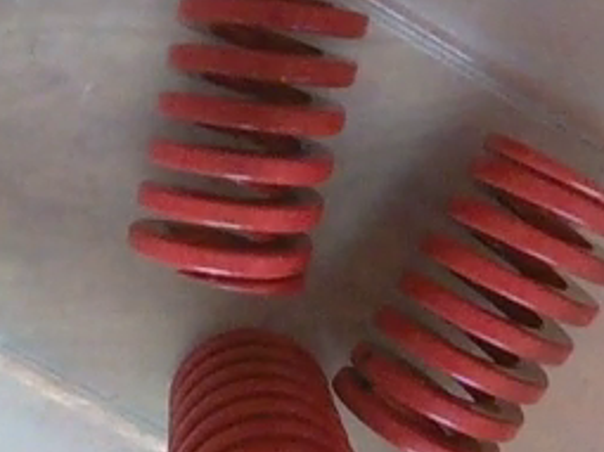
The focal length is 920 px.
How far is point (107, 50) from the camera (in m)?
0.162
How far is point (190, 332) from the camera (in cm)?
17.3
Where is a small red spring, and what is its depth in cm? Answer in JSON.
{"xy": [477, 337], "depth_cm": 14.5}
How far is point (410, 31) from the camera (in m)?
0.161
